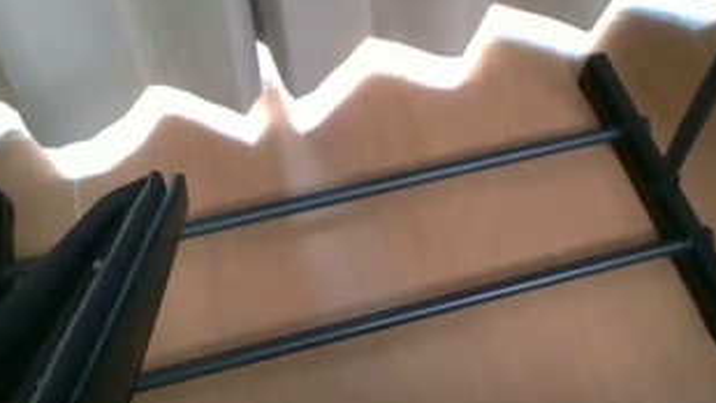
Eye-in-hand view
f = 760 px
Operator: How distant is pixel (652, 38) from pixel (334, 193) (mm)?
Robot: 518 millimeters
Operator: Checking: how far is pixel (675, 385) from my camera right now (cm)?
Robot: 76.1 centimeters
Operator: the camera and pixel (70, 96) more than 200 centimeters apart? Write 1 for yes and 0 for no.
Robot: 0
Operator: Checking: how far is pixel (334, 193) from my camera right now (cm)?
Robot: 90.4 centimeters
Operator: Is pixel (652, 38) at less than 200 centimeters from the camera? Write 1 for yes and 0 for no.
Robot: 1
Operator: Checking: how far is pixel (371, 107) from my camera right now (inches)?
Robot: 39.4 inches
